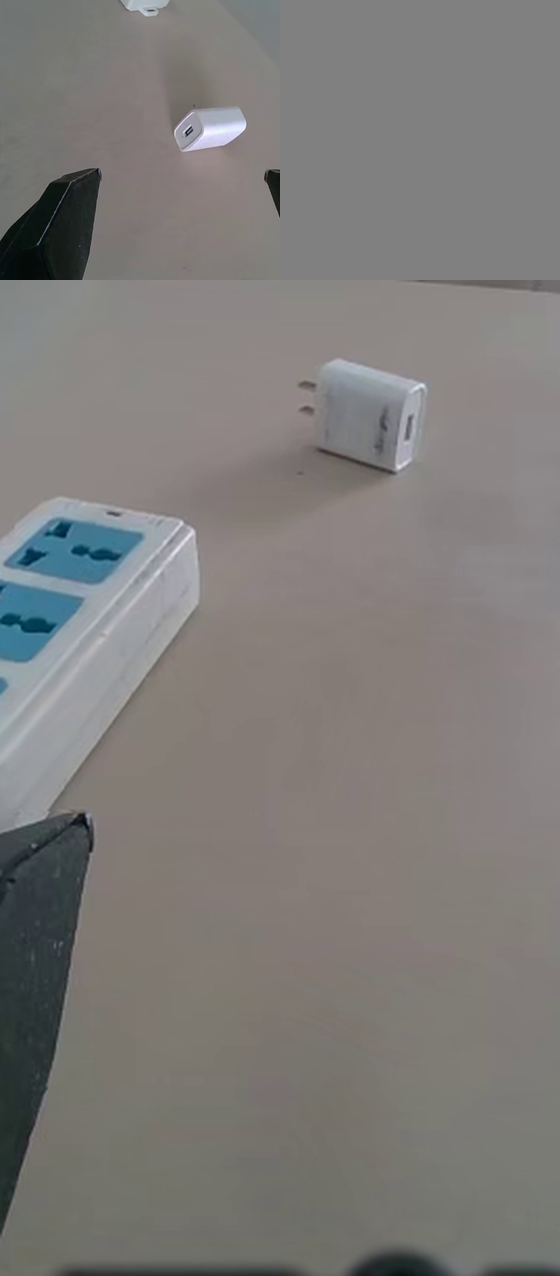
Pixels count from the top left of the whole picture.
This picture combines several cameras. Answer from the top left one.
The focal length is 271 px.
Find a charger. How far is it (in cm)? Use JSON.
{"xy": [211, 129], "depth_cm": 20.7}
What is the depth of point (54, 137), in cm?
18.9
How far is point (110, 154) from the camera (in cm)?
20.6
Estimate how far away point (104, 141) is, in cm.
20.8
